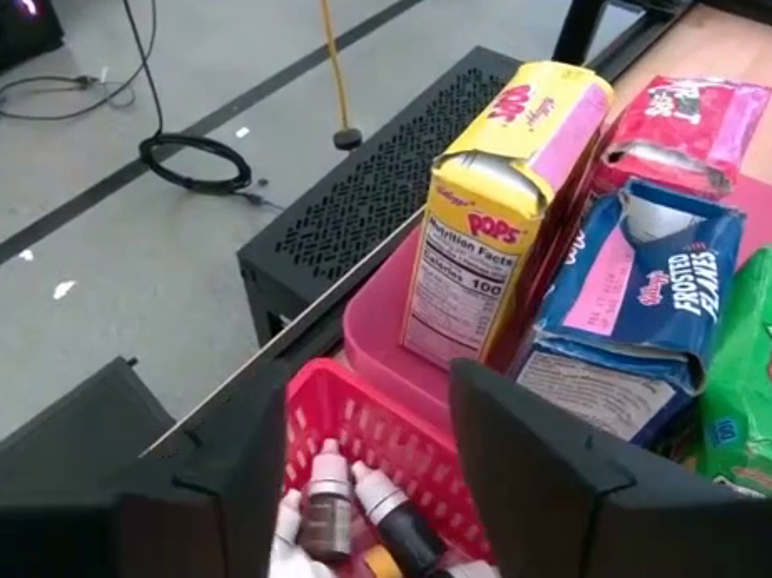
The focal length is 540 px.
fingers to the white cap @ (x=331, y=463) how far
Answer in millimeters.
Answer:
The distance separating the white cap @ (x=331, y=463) from the fingertips is 127 millimeters.
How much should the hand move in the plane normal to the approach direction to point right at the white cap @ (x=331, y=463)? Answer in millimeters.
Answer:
The in-plane displacement from the gripper axis to the white cap @ (x=331, y=463) amounts to 4 millimeters left and 91 millimeters down.
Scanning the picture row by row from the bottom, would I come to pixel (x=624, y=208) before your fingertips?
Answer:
No.
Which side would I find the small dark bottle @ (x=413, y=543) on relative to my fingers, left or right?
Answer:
In the photo, the small dark bottle @ (x=413, y=543) is found to the right of the gripper.
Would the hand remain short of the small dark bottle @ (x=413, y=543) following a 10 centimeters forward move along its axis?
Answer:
no
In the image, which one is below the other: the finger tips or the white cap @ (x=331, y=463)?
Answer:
In the image, the white cap @ (x=331, y=463) is below the finger tips.
